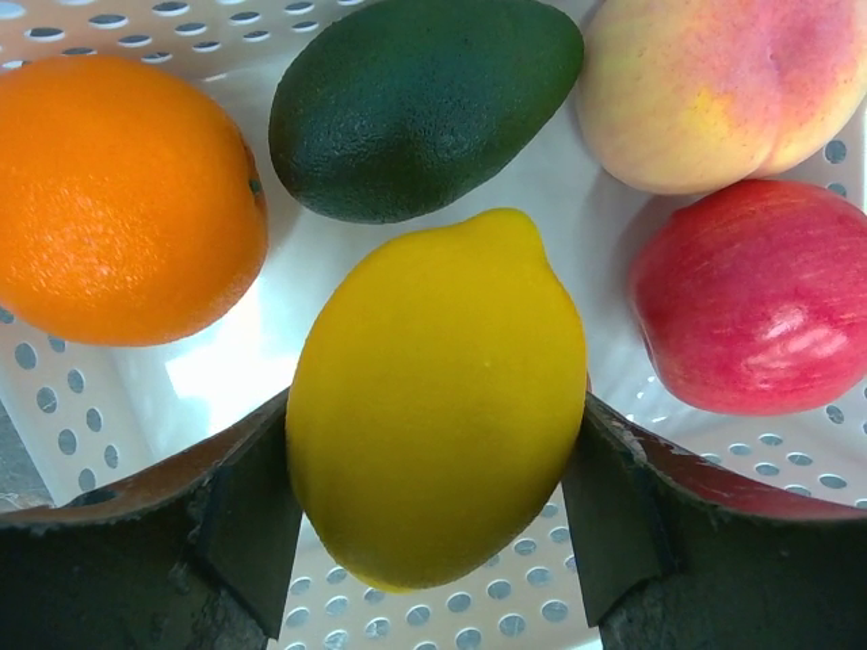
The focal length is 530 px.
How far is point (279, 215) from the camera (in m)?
0.19
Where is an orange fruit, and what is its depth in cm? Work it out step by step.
Location: (133, 229)
Opposite edges: (133, 62), (133, 344)
Size in pixels = 344 - 62 = 282 px
Real size ≈ 7.3 cm
Distance = focal length * real size / size in pixels = 530 * 7.3 / 282 = 13.7 cm
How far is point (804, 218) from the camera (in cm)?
15.0
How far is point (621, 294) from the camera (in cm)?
22.1
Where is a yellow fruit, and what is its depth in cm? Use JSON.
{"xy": [438, 393], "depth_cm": 9.5}
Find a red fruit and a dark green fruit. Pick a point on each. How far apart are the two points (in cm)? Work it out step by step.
Red fruit: at (748, 290), depth ≈ 15.2 cm
Dark green fruit: at (413, 98), depth ≈ 13.7 cm
Difference in the image plane ≈ 10.8 cm
Depth difference = 15.2 - 13.7 = 1.5 cm
Straight-line distance = sqrt(difference in the image plane^2 + depth difference^2) = sqrt(10.8^2 + 1.5^2) = 10.9 cm
